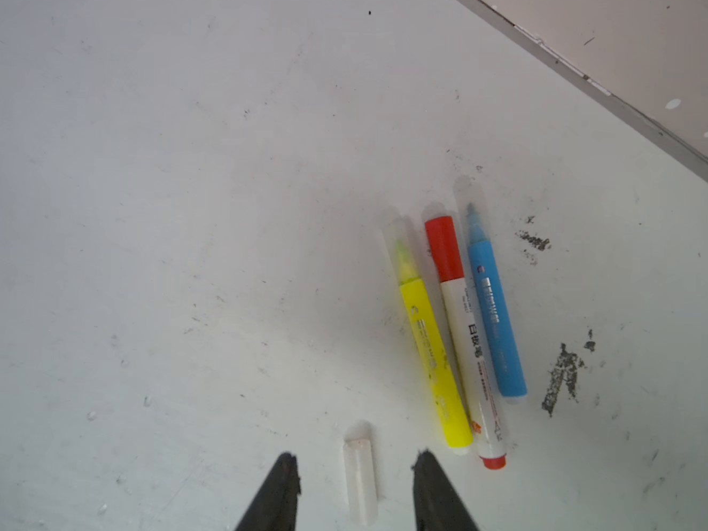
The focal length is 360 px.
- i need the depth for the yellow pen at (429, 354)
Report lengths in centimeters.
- ~21.1 cm
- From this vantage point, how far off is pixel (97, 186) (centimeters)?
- ~19.1 cm
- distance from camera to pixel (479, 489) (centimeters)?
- ~21.7 cm
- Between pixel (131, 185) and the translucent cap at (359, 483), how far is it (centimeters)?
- ~19.6 cm
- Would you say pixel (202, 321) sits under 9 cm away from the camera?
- Nope
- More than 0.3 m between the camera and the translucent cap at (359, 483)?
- Nope
